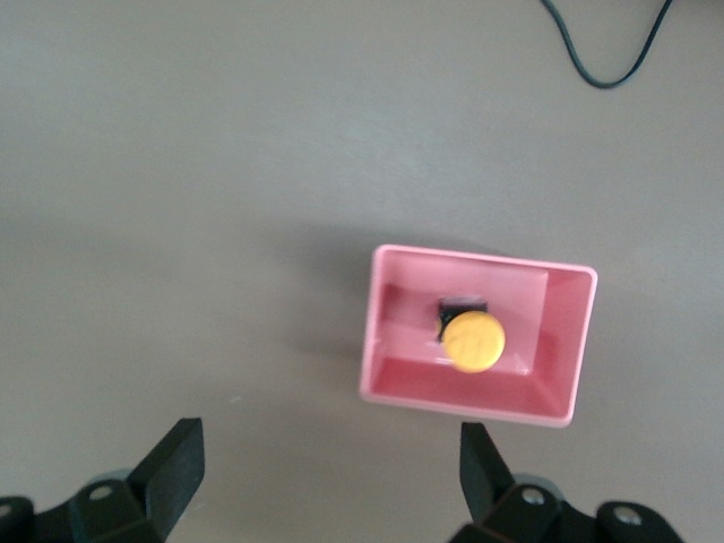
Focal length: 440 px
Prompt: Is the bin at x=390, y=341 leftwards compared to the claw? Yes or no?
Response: No.

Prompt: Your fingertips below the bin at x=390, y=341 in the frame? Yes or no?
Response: Yes.

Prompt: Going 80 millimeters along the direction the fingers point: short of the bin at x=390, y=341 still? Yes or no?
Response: Yes.

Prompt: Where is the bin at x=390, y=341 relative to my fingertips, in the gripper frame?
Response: 34 millimeters right, then 21 millimeters down, then 202 millimeters forward.

